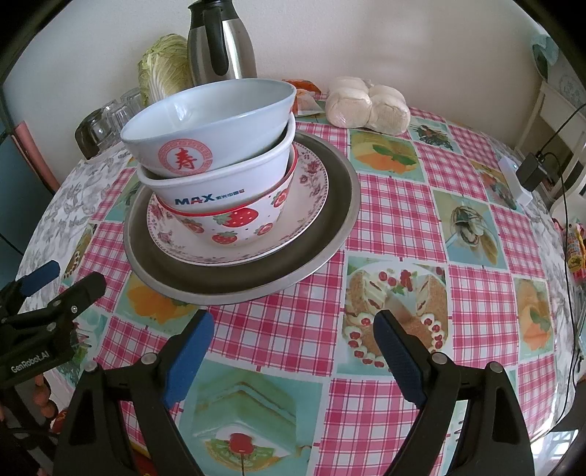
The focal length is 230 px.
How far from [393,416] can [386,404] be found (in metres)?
0.015

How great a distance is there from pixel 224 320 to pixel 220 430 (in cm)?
10.4

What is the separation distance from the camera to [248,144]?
0.329 ft

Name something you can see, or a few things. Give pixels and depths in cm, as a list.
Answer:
- grey metal dish [341, 205]: 17.9 cm
- floral plate [311, 190]: 20.9 cm
- red seal [185, 158]: 9.1 cm
- bench [396, 227]: 23.7 cm

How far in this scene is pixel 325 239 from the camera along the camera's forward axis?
16.2 centimetres

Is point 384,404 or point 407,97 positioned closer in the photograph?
point 384,404

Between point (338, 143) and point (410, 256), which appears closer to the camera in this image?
point (410, 256)

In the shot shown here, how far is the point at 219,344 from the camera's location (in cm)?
18.1

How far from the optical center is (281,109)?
9.6 centimetres

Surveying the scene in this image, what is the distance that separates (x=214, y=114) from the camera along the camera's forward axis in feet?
0.511

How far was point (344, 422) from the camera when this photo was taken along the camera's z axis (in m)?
0.143

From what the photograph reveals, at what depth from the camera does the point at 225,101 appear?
0.488 feet

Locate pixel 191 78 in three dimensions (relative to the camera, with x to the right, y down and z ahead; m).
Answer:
(-0.190, -0.328, 0.298)

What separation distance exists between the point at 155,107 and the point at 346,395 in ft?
0.901

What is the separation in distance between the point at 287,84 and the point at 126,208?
301 millimetres

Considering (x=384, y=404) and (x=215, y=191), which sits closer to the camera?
(x=215, y=191)

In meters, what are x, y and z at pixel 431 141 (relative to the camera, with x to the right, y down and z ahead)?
(0.268, -0.211, 0.332)

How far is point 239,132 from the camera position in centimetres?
8.9
